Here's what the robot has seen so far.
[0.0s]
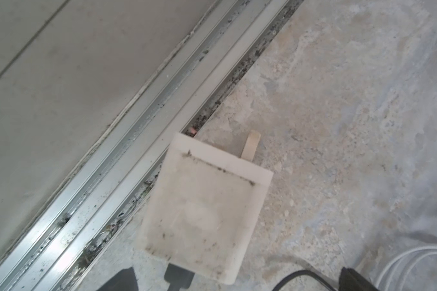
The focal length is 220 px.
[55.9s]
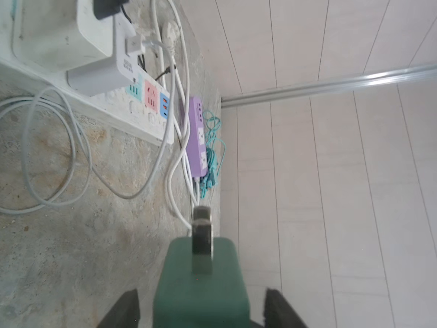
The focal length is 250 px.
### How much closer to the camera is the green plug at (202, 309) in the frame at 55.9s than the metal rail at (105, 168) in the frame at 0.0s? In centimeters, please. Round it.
10 cm

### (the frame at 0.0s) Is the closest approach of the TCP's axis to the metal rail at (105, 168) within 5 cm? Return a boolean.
False

